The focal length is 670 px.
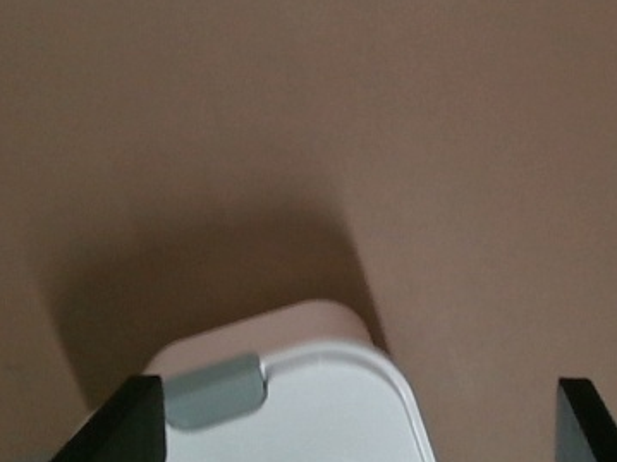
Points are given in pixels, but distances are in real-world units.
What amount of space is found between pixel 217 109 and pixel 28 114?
0.14m

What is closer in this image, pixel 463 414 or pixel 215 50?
pixel 215 50

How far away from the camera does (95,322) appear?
0.59m

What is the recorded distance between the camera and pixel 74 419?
0.62 m

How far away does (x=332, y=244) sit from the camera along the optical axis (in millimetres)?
567

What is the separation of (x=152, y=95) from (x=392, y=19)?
198mm

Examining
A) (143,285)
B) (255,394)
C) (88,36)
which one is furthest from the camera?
(143,285)

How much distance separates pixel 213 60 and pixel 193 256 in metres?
0.16

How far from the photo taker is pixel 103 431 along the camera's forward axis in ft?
0.44

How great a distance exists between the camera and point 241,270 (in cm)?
57.4

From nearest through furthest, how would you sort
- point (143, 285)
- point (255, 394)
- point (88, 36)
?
point (255, 394)
point (88, 36)
point (143, 285)

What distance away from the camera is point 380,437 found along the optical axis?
45.7 centimetres

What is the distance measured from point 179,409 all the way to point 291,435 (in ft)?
0.24

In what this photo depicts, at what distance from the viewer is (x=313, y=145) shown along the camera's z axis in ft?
1.78

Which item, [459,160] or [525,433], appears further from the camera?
[525,433]

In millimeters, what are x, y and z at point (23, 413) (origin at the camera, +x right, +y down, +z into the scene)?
(-236, 151, 613)

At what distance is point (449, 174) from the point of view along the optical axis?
54.9cm

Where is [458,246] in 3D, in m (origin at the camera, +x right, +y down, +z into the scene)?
(0.129, 0.013, 0.566)

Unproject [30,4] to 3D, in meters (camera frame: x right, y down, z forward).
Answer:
(-0.207, -0.171, 0.516)

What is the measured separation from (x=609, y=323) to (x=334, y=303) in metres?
0.26

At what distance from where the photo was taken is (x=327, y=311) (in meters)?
0.52

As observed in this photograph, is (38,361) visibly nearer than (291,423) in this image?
No

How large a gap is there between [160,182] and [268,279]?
118 mm
